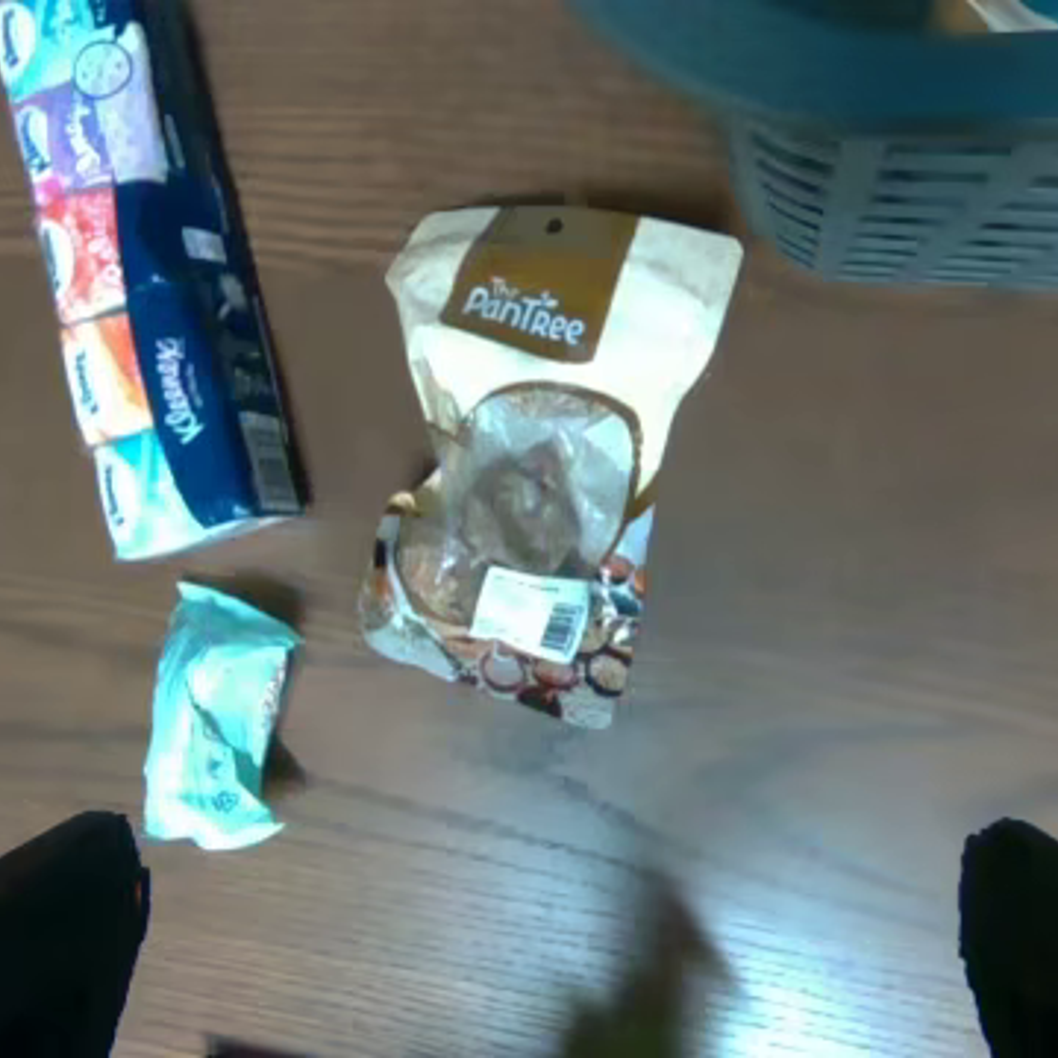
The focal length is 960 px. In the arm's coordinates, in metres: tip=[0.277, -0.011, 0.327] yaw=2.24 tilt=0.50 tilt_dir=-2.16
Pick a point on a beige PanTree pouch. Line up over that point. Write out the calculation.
Beige PanTree pouch: at (562, 304)
Spot straight below the gripper: (670, 621)
Gap right in the picture ≈ -0.043 m
Gap up in the picture ≈ 0.132 m
Picture right, in the arm's axes = (cos(yaw), sin(yaw)) = (cos(2.24), sin(2.24)) = (-0.620, 0.784)
Picture up, in the arm's axes = (-sin(yaw), cos(yaw)) = (-0.784, -0.620)
Move = gap right × picture right + gap up × picture up = -0.043 × (-0.620, 0.784) + 0.132 × (-0.784, -0.620) = (-0.077, -0.116) m
Goal = tip + move = (0.277, -0.011) + (-0.077, -0.116) = (0.200, -0.127) m
Length of the move = √((-0.077)² + (-0.116)²) = 0.139 m
Lined up to begin with (within 0.02 m)? 0.139 ≥ 0.02, so no
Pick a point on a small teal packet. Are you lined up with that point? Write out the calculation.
Small teal packet: at (230, 645)
Spot straight below the gripper: (670, 621)
Gap right in the picture ≈ -0.192 m
Gap up in the picture ≈ -0.012 m
Picture right, in the arm's axes = (cos(yaw), sin(yaw)) = (cos(2.24), sin(2.24)) = (-0.620, 0.784)
Picture up, in the arm's axes = (-sin(yaw), cos(yaw)) = (-0.784, -0.620)
Move = gap right × picture right + gap up × picture up = -0.192 × (-0.620, 0.784) + (-0.012) × (-0.784, -0.620) = (0.128, -0.143) m
Goal = tip + move = (0.277, -0.011) + (0.128, -0.143) = (0.405, -0.154) m
Length of the move = √(0.128² + (-0.143)²) = 0.192 m
Lined up (within 0.02 m)? 0.192 ≥ 0.02, so no
